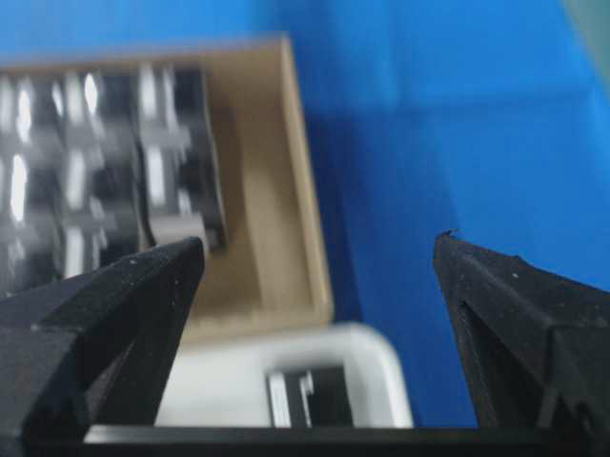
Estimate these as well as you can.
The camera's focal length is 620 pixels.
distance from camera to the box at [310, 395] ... 35 cm
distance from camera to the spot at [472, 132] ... 49 cm
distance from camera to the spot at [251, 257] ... 45 cm
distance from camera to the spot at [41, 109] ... 42 cm
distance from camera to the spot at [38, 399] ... 8 cm
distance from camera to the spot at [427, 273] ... 44 cm
